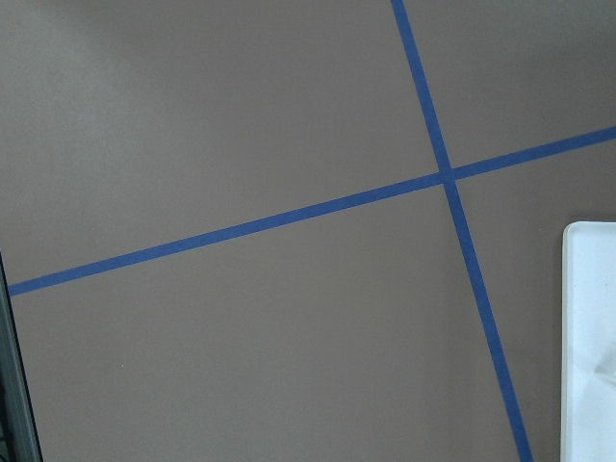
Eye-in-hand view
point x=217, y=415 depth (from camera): 0.378 meters
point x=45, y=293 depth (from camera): 0.399 meters
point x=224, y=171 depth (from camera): 0.390 meters
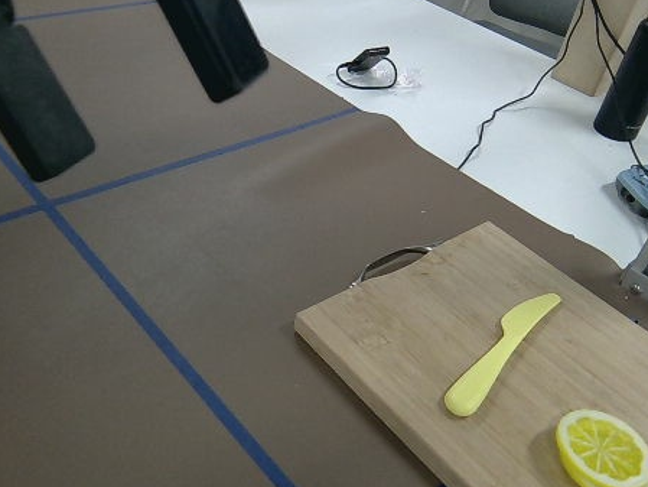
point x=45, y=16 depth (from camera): 0.896 meters
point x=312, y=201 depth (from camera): 0.651 meters
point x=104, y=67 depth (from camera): 0.807 meters
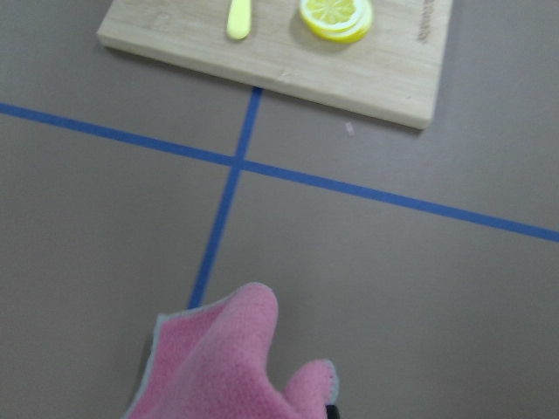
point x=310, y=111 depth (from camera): 0.390 meters
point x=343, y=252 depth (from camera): 0.350 meters
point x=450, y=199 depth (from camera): 0.371 meters
